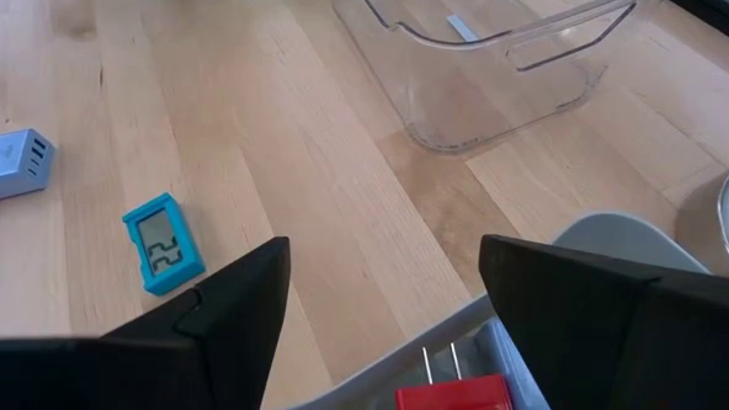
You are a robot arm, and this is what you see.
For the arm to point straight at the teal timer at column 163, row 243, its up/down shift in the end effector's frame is 7.3 centimetres down.
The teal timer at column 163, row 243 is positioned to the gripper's left.
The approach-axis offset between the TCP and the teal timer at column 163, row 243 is 13.8 centimetres.
